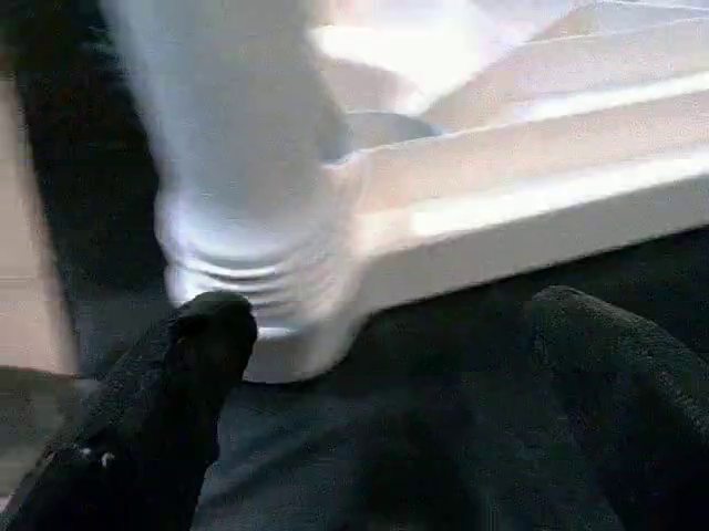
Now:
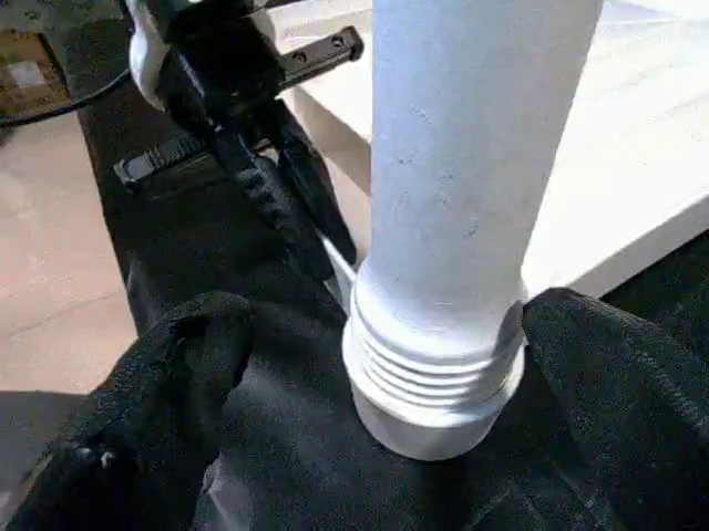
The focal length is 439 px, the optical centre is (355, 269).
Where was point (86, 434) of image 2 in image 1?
on the gripper
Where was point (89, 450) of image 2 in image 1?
on the gripper
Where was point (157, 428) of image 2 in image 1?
on the gripper
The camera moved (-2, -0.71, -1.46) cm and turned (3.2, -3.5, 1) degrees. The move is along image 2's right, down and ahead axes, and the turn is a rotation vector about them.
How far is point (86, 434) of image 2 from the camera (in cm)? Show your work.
In image 1: it moves with the camera, so can't triangulate
Depth by eye ~ 6.1 cm
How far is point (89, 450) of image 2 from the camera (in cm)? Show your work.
In image 1: it moves with the camera, so can't triangulate
Depth by eye ~ 6.0 cm
